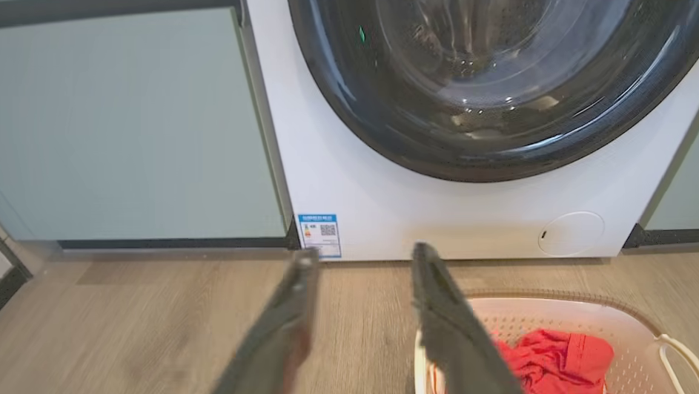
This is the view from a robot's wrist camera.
Between the point at (405, 379) and the point at (287, 221), the greater distance from the camera belongs to the point at (287, 221).
The estimated depth of the point at (118, 335) from the camera is sixty-six centimetres.
The point at (116, 336) is at a depth of sixty-five centimetres.
